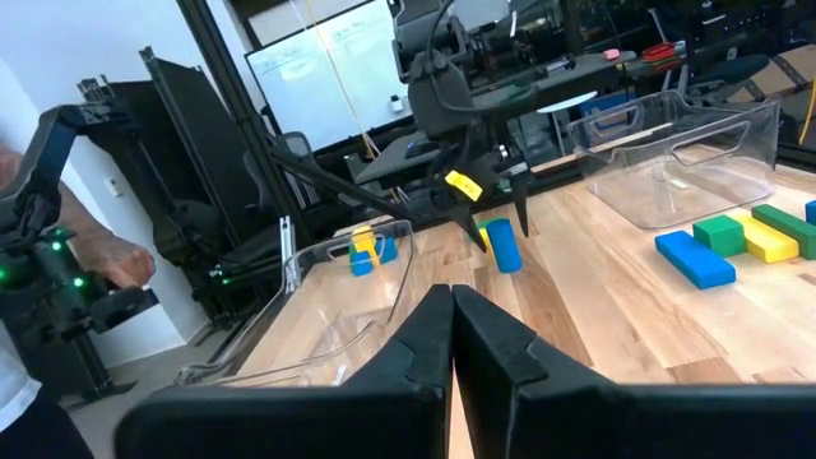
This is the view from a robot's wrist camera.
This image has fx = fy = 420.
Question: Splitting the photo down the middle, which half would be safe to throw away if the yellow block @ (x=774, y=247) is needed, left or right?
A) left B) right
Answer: A) left

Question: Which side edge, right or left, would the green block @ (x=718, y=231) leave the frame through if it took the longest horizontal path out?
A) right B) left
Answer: B) left

